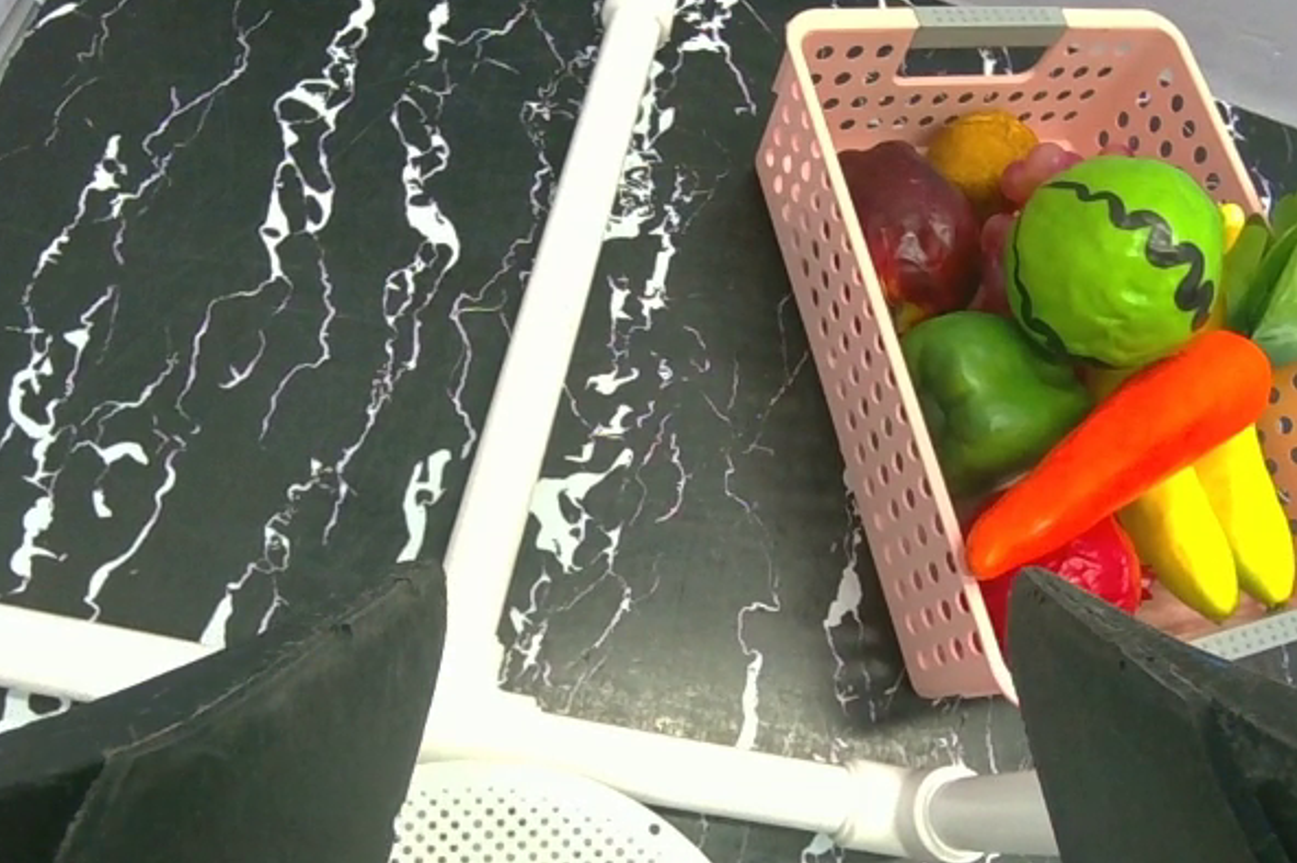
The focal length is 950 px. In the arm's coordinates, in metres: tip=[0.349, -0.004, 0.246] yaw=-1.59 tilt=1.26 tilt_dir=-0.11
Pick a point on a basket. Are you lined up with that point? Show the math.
Basket: pixel (1111, 88)
Going straight down, the gripper lands at: (571, 726)
Error right in the picture ≈ 0.247 m
Error up in the picture ≈ 0.318 m
Picture right, in the arm's axes = (cos(yaw), sin(yaw)) = (cos(-1.59), sin(-1.59)) = (-0.019, -1.000)
Picture up, in the arm's axes = (-sin(yaw), cos(yaw)) = (1.000, -0.019)
Move = error right * picture right + error up * picture up = 0.247 * (-0.019, -1.000) + 0.318 * (1.000, -0.019) = (0.313, -0.253) m
Target = tip + move = (0.349, -0.004) + (0.313, -0.253) = (0.662, -0.257) m
Length of the move = sqrt(0.313^2 + (-0.253)^2) = 0.402 m
Lined up (within 0.02 m)? 0.402 >= 0.02, so no
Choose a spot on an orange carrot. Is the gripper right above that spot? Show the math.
Orange carrot: pixel (1195, 395)
Going straight down, the gripper lands at: (571, 726)
Error right in the picture ≈ 0.223 m
Error up in the picture ≈ 0.123 m
Picture right, in the arm's axes = (cos(yaw), sin(yaw)) = (cos(-1.59), sin(-1.59)) = (-0.019, -1.000)
Picture up, in the arm's axes = (-sin(yaw), cos(yaw)) = (1.000, -0.019)
Move = error right * picture right + error up * picture up = 0.223 * (-0.019, -1.000) + 0.123 * (1.000, -0.019) = (0.119, -0.225) m
Target = tip + move = (0.349, -0.004) + (0.119, -0.225) = (0.468, -0.229) m
Length of the move = sqrt(0.119^2 + (-0.225)^2) = 0.255 m
Lined up (within 0.02 m)? 0.255 >= 0.02, so no
